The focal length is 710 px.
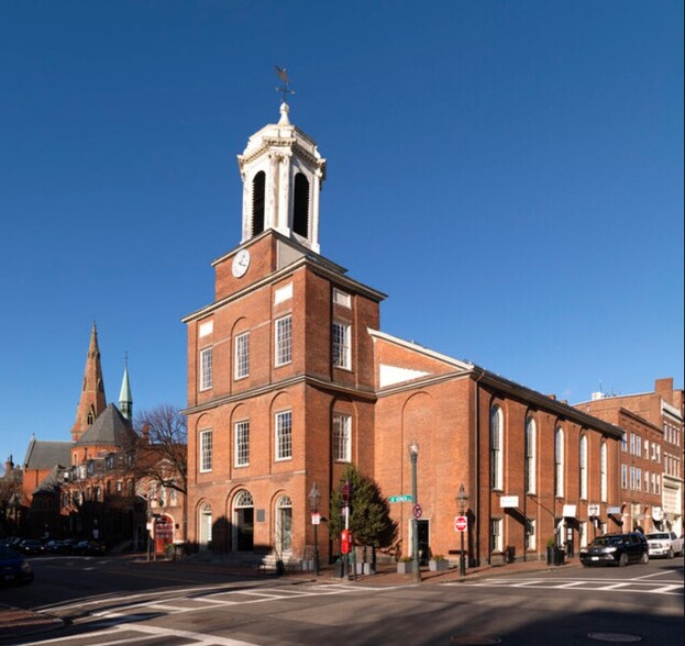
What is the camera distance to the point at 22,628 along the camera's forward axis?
1490 cm

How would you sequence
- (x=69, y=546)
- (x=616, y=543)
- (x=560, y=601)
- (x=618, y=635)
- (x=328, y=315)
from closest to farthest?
1. (x=618, y=635)
2. (x=560, y=601)
3. (x=616, y=543)
4. (x=328, y=315)
5. (x=69, y=546)

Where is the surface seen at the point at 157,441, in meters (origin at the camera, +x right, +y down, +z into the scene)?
(-14.41, 9.22, 55.03)

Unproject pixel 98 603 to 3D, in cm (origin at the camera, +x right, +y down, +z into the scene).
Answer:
(-728, 837, 2103)

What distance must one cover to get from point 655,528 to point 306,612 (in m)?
57.3

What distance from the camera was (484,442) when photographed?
1416 inches

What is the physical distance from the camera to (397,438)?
38219 millimetres

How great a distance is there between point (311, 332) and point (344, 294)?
13.5 feet

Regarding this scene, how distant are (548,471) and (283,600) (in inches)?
1021

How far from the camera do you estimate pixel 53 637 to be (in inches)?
574

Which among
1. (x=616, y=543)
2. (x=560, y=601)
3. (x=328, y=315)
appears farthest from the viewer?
(x=328, y=315)

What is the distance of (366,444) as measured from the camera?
1538 inches

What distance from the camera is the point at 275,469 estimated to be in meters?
36.7

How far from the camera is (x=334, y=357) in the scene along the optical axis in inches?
1517

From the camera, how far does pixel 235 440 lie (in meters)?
40.7

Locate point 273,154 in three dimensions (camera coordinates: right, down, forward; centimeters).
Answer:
(-418, -1020, 4262)

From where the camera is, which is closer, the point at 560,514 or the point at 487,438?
the point at 487,438

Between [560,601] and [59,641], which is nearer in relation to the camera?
[59,641]

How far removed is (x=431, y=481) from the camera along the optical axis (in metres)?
35.8

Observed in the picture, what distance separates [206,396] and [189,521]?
25.3 ft

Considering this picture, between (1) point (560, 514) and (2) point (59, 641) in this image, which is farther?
(1) point (560, 514)

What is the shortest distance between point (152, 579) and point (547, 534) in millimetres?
23004

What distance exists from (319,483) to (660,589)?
713 inches
